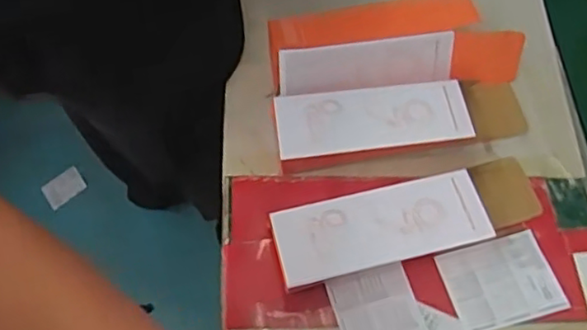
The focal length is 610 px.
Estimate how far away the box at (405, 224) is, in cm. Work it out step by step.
Endpoints: (277, 253), (532, 188)
Actual size ≈ 22.7 cm
Size in the image = √((532 − 277)² + (253 − 188)²) = 263 px
Distance = focal length × actual size / size in the image = 610 × 22.7 / 263 = 52.7 cm
